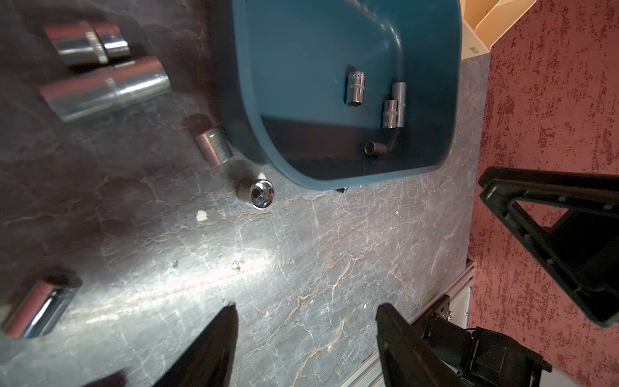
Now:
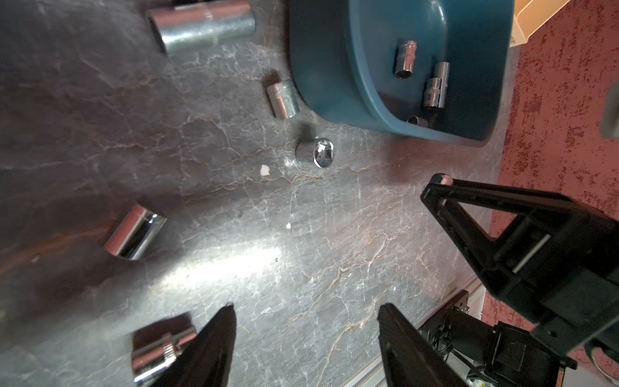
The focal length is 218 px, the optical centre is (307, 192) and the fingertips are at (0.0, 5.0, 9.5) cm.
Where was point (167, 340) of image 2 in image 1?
out of view
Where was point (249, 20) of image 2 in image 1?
[160, 78]
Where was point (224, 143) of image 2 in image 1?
[150, 197]
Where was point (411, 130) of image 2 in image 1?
[340, 180]
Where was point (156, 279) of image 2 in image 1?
[80, 344]
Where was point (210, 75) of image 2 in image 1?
[127, 133]
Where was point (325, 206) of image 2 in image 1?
[276, 239]
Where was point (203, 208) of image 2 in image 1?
[131, 265]
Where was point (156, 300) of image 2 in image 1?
[81, 365]
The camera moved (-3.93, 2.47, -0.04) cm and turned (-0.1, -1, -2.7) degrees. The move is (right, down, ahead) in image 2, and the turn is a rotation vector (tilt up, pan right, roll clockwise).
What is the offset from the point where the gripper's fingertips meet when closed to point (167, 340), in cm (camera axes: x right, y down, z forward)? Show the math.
Match in image 1: out of view, so can't triangulate
Depth ~ 11.2 cm
Right of the camera ~ -7.2 cm
Down from the camera ~ 7.2 cm
Offset = (right, down, depth) - fingertips = (-7.2, 7.2, 11.2) - (0.0, 5.0, 9.5) = (-7.2, 2.2, 1.7) cm
Between the fingers? no
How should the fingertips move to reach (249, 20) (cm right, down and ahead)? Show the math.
Match in image 1: (160, 78)
Lens distortion: small
With the camera's turn undone = (160, 78) rotated by (0.1, 1, 2.7) degrees = (171, 72)
Disparity in x = 171 - 249 = -78 px
Pixels from centre = 171 - 307 = -136 px
Depth = (focal length * move right - pixels from centre * move ahead) / disparity = (218 * (-3.93) - (-136) * (-0.04)) / (-78) = (-856.74 - 5.44) / (-78) = -862.18 / (-78) = 11.1 cm
Right of the camera ~ -2.9 cm
Down from the camera ~ -8.2 cm
Offset = (right, down, depth) - fingertips = (-2.9, -8.2, 11.1) - (0.0, 5.0, 9.5) = (-2.9, -13.2, 1.6) cm
Between the fingers? no
